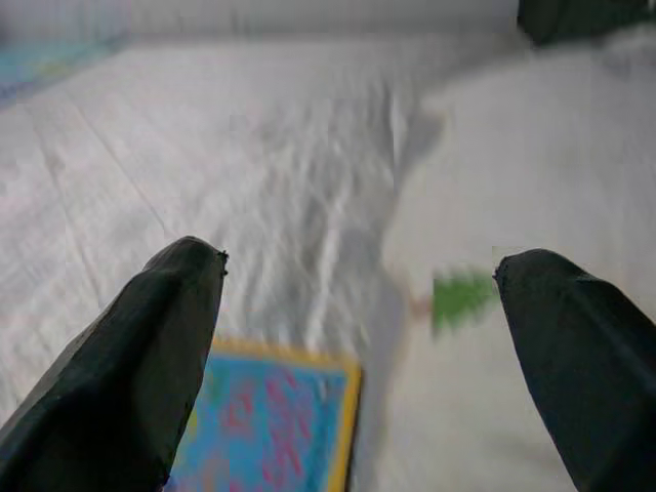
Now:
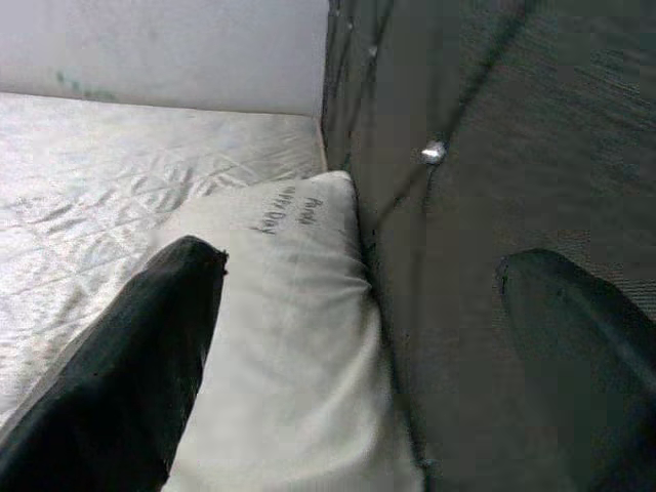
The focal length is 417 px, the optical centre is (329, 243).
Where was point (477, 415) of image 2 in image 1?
out of view
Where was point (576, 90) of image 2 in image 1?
out of view
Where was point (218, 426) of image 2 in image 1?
out of view
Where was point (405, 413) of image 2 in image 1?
out of view
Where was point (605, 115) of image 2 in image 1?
out of view
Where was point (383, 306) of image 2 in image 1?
out of view
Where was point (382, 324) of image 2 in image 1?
out of view
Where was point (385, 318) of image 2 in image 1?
out of view
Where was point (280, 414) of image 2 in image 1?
out of view
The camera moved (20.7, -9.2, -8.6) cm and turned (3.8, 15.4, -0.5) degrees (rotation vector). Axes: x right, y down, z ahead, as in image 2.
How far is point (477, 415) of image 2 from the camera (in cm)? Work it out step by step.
Same point in image 1: out of view, so can't triangulate
Depth ~ 22.0 cm
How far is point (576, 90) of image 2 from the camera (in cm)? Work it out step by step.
Same point in image 1: out of view, so can't triangulate
Depth ~ 15.8 cm
